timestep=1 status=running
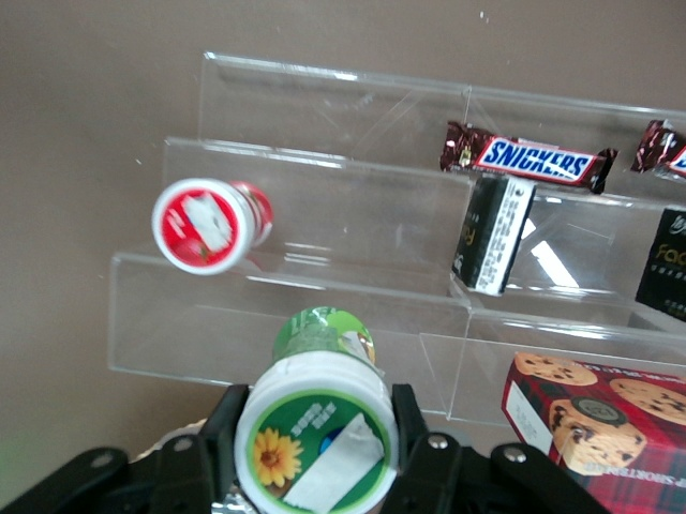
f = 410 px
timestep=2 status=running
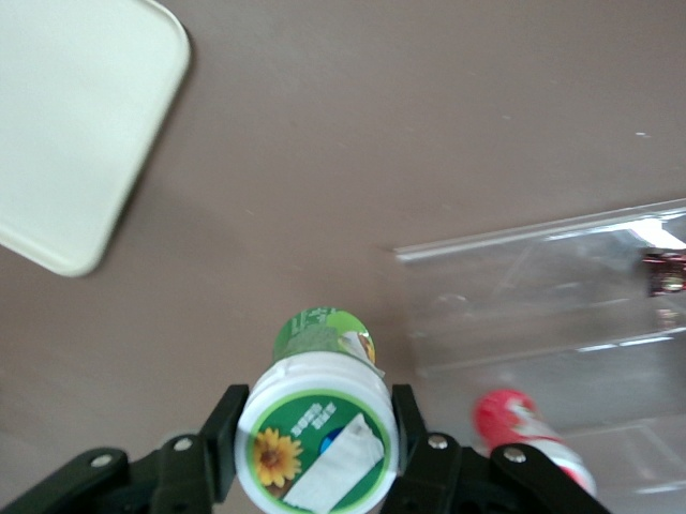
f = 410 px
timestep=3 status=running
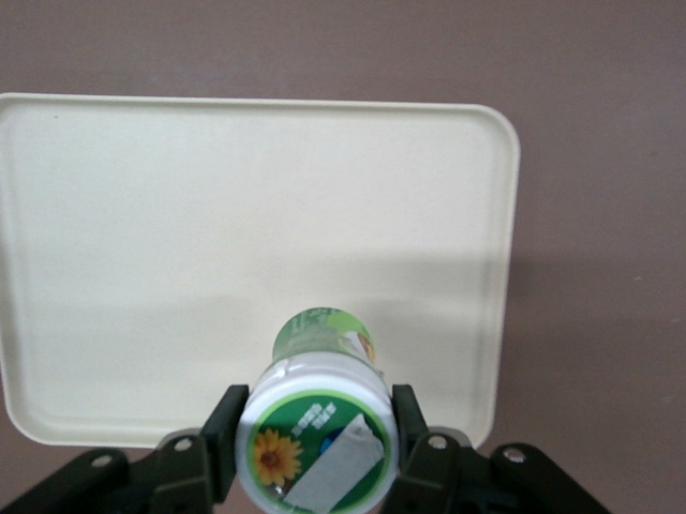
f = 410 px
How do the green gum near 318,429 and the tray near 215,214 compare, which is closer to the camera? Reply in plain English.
Closer: the green gum
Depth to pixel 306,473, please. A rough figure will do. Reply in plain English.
13 centimeters, roughly.
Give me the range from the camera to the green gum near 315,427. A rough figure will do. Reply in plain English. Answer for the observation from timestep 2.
Looks like 13 centimeters.
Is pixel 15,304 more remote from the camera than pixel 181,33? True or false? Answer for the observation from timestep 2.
True.
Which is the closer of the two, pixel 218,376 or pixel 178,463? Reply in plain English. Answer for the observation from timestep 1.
The nearer one is pixel 178,463.
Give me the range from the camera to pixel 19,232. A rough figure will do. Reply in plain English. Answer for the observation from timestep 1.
It's 41 centimeters away.
